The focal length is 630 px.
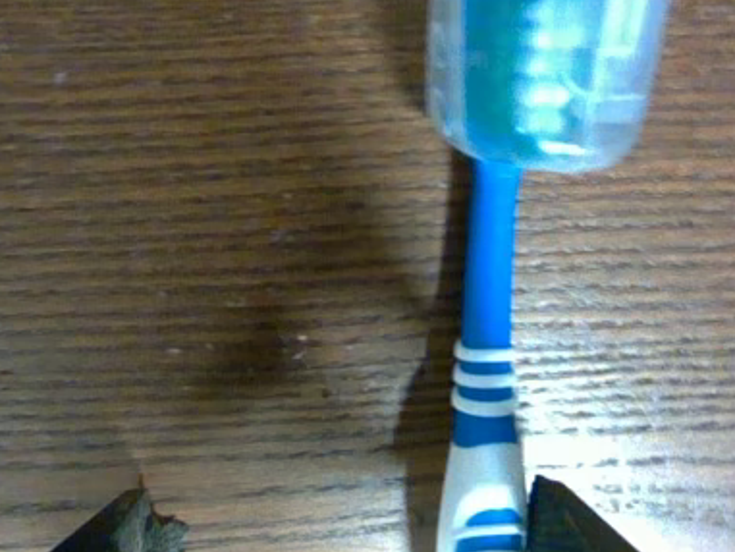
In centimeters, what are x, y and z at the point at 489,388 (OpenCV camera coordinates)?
(1.7, 1.6, 8.9)

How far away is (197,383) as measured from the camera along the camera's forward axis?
89 millimetres

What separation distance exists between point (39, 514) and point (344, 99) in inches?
3.00

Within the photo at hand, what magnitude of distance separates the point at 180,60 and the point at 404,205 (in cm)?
3.5

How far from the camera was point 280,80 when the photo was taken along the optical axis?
0.08 meters

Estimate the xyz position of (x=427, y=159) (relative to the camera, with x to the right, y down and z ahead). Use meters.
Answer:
(0.008, -0.016, 0.086)

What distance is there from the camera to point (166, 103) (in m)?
0.08

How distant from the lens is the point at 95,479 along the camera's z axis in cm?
9.0

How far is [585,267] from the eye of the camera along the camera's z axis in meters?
0.09

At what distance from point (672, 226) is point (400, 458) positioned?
0.174 ft

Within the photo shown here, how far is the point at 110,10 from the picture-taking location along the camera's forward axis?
0.07 metres

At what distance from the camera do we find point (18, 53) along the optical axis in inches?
2.92

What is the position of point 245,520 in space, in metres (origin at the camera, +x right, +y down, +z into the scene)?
(-0.019, 0.038, 0.096)

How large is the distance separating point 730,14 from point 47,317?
0.332 ft

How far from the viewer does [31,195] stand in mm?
79

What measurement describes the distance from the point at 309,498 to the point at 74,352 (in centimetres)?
4.2

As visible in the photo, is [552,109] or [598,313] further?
[598,313]

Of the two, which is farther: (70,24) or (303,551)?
(303,551)

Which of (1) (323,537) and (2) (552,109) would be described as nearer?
(2) (552,109)

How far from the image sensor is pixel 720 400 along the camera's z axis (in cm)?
10.4
